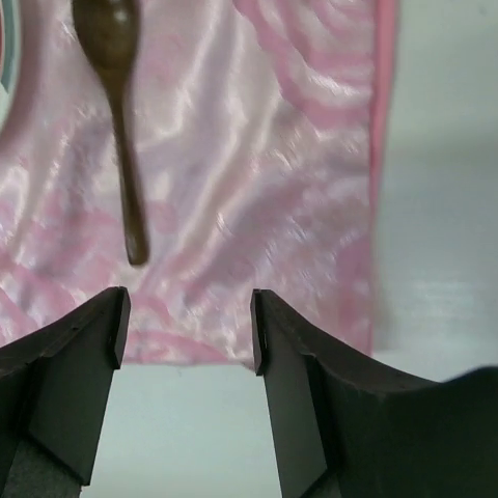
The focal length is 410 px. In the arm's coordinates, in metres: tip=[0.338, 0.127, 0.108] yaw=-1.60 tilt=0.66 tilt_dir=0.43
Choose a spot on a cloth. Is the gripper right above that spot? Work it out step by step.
Cloth: pixel (255, 98)
Spot straight below the gripper: (244, 239)
Gap right in the picture: about 0.004 m
Gap up in the picture: about 0.074 m
Picture right, in the arm's axes = (cos(yaw), sin(yaw)) = (cos(-1.60), sin(-1.60)) = (-0.029, -1.000)
Picture up, in the arm's axes = (-sin(yaw), cos(yaw)) = (1.000, -0.029)
Move = gap right * picture right + gap up * picture up = 0.004 * (-0.029, -1.000) + 0.074 * (1.000, -0.029) = (0.074, -0.006) m
Target = tip + move = (0.338, 0.127) + (0.074, -0.006) = (0.412, 0.121) m
Distance to move = sqrt(0.074^2 + (-0.006)^2) = 0.074 m
Lined up (within 0.02 m)? 0.074 >= 0.02, so no
